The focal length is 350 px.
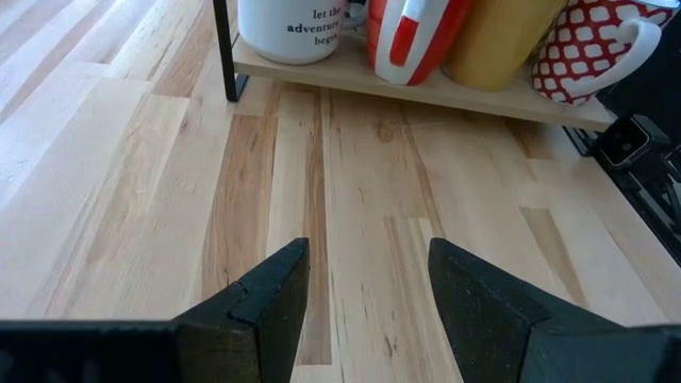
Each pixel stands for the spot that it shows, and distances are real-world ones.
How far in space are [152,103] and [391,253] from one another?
0.266 meters

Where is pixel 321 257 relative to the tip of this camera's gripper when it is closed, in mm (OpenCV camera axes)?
(-25, 27, 143)

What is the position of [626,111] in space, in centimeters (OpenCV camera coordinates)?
(30.5, -9.0, 36.6)

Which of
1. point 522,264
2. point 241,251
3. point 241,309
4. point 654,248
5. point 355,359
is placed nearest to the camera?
point 241,309

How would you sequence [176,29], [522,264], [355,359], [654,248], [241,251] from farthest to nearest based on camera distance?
[176,29] → [654,248] → [522,264] → [241,251] → [355,359]

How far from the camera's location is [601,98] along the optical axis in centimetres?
38.8

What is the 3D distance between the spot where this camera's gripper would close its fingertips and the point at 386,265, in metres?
0.153

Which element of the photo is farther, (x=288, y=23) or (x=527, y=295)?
(x=288, y=23)

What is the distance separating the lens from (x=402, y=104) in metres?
0.399

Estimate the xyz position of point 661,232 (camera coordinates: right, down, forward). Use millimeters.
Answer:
(307, 37, 329)

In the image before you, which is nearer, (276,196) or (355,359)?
(355,359)

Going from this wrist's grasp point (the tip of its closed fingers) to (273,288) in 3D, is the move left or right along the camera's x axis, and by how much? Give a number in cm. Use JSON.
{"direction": "left", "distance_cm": 2.4}

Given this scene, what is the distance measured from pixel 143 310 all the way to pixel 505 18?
1.167ft

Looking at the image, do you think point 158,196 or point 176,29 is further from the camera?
point 176,29

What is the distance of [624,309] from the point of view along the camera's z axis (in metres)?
0.267

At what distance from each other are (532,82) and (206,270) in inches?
15.09

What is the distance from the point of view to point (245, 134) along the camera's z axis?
1.061 feet

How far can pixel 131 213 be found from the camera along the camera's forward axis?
0.249 metres

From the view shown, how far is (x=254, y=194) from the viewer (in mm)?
280

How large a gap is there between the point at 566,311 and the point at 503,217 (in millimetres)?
268

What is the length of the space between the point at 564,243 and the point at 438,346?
16.3 cm

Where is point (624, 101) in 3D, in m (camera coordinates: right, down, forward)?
(0.307, -0.101, 0.372)

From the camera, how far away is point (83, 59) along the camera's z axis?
357 millimetres

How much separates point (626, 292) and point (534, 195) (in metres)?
0.107

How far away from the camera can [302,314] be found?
94 mm

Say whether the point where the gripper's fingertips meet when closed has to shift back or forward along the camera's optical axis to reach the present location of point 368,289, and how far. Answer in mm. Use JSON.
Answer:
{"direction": "forward", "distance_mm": 132}

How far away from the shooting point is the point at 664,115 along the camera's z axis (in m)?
0.347
